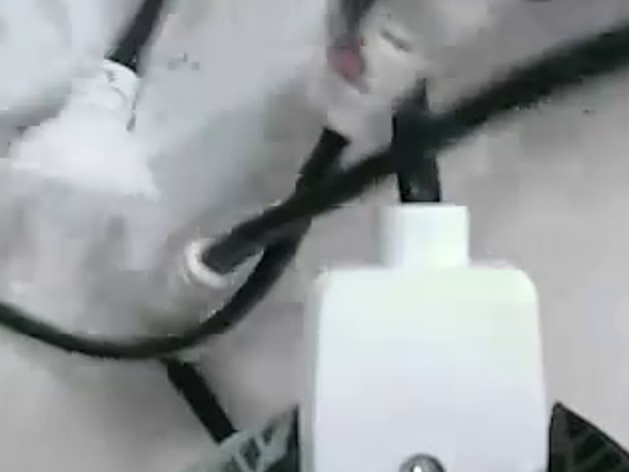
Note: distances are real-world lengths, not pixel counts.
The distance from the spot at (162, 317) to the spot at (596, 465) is 12.1cm.
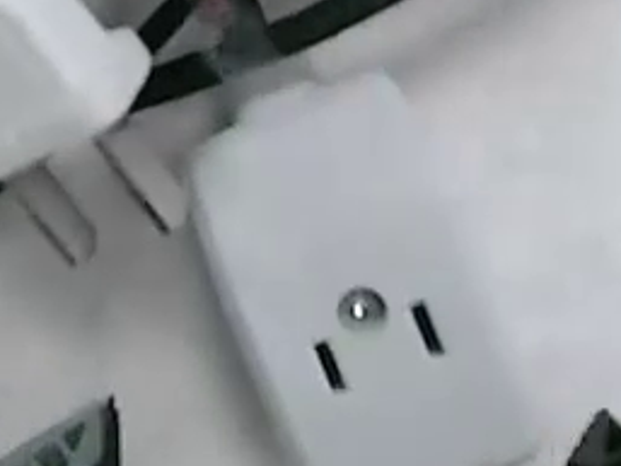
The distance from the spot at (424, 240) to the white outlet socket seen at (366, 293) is 0.9cm.
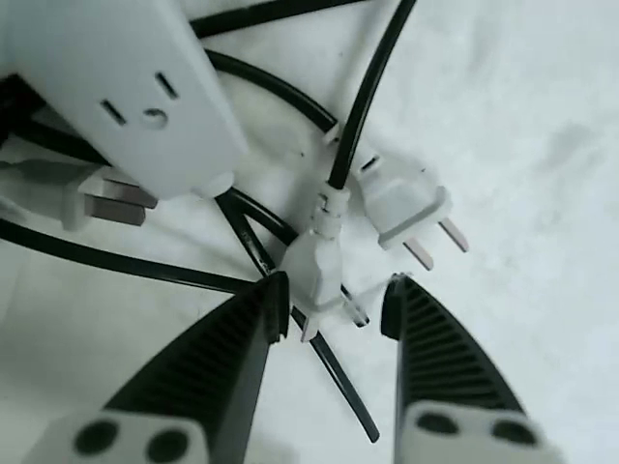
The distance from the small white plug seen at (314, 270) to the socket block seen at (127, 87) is 6.5cm.
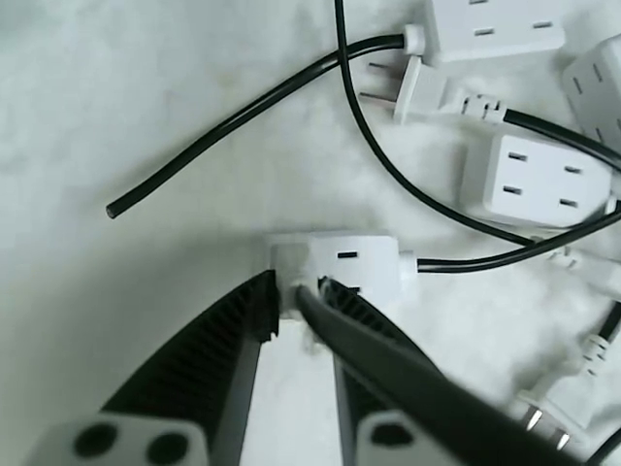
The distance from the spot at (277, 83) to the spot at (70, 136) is 7.8cm.
